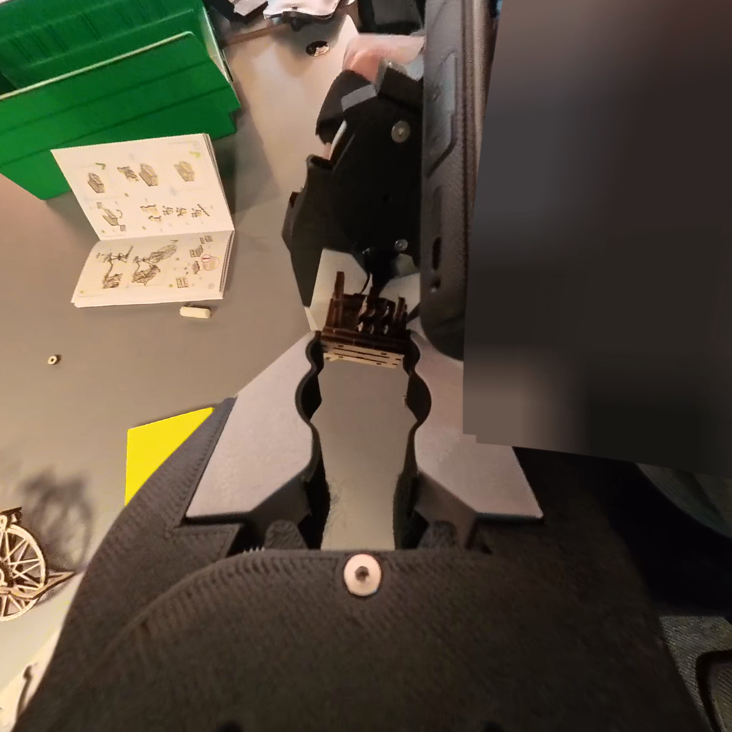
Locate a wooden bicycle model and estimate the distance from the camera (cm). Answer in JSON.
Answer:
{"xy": [16, 554], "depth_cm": 23.1}

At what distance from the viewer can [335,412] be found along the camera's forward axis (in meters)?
0.26

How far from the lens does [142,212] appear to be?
0.34 m

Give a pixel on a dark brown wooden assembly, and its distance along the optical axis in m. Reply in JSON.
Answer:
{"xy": [368, 317], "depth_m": 0.130}

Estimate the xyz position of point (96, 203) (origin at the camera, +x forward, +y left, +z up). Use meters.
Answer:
(0.333, 0.292, 0.177)

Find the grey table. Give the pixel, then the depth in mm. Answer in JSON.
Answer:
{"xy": [119, 376], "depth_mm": 297}

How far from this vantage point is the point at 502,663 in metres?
0.04

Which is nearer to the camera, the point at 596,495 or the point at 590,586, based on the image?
the point at 590,586

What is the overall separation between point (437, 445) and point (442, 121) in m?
0.08

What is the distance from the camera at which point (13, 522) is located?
229 millimetres

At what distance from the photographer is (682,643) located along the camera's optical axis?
69.1 centimetres

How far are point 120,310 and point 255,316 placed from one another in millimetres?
151

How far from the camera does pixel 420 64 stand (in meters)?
0.10

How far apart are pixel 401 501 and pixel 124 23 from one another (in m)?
0.68

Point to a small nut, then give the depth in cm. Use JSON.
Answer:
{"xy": [52, 359], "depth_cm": 31.0}

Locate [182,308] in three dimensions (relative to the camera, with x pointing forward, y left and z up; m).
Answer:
(0.306, 0.183, 0.058)

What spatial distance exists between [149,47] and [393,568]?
47.7cm

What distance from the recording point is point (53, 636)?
8.92 inches

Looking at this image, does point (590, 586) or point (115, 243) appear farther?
point (115, 243)

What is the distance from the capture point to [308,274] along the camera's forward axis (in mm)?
147

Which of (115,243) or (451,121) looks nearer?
(451,121)

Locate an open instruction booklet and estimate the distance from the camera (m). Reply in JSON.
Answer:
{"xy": [150, 222], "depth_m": 0.342}
